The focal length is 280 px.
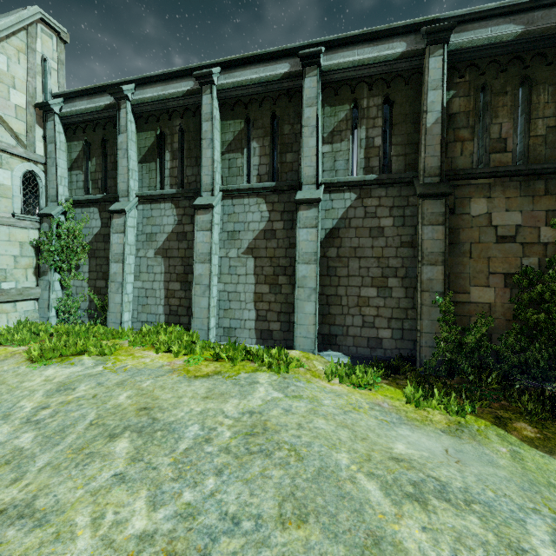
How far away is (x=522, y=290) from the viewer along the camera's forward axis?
7.71 metres

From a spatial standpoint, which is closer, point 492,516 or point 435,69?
point 492,516

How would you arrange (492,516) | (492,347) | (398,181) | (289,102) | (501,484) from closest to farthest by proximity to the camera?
(492,516), (501,484), (492,347), (398,181), (289,102)

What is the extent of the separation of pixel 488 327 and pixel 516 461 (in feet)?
13.7

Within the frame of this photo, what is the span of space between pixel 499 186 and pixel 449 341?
4.75 m

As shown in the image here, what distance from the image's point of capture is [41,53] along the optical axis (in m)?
11.9

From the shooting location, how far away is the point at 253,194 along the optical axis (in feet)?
32.8

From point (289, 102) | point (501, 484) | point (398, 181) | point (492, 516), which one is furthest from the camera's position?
point (289, 102)

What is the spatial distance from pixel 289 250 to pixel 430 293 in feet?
14.7

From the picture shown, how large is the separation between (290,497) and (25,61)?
17434 millimetres

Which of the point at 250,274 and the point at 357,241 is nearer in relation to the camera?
the point at 357,241

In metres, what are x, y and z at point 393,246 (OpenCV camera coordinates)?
(3.61, -0.99, 8.66)

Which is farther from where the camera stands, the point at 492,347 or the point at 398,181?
the point at 398,181

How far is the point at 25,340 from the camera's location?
8750mm

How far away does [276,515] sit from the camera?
9.39 feet

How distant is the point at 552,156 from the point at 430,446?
28.3 ft

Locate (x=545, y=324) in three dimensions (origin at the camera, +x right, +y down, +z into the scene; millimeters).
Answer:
(7001, 1218, 7285)

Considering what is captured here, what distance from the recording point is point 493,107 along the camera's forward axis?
8.06m

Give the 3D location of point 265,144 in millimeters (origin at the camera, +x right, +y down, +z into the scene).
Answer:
(-446, -4726, 9852)

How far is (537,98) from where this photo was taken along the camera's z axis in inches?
307

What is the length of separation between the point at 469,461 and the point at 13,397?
866 cm

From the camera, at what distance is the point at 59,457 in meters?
3.87

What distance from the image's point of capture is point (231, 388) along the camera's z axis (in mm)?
5781
